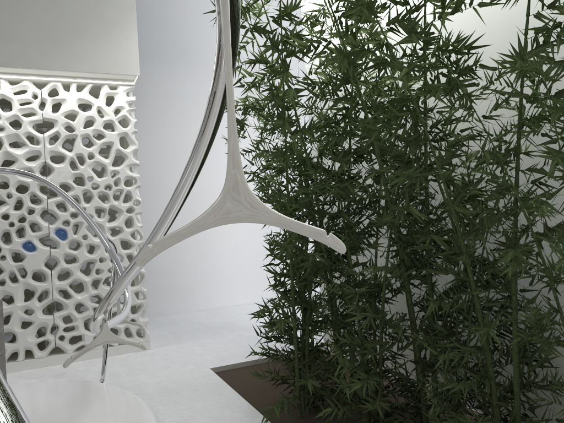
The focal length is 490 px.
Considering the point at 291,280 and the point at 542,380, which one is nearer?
the point at 542,380

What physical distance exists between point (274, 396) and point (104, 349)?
1585mm

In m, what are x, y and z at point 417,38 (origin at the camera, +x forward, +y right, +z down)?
(2.39, 0.66, -0.84)

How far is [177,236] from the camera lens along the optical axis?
963mm

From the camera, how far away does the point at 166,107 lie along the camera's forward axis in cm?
820

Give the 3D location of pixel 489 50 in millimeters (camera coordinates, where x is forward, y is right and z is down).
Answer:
(3119, 1324, -1029)

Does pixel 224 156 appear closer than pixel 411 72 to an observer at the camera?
No

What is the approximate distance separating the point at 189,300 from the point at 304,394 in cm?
499

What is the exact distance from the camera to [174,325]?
7029 mm

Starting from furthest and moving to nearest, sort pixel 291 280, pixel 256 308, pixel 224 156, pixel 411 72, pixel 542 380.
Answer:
pixel 224 156 → pixel 256 308 → pixel 411 72 → pixel 291 280 → pixel 542 380

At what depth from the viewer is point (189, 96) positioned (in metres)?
8.37

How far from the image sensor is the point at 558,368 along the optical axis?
2.79 meters

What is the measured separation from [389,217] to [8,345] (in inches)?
174

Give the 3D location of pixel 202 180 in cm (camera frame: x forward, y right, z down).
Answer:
(840, -136, -53)

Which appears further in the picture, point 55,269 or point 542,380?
point 55,269

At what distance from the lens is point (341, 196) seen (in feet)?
12.0

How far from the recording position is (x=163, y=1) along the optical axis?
8.26 metres

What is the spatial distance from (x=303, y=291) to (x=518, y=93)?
2.18m

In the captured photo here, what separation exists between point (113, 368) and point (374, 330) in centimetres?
307

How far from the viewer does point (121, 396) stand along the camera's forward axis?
370 cm

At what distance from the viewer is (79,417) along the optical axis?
333cm

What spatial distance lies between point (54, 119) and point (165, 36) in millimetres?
3485

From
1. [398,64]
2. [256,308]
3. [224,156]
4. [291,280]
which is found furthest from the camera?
[224,156]
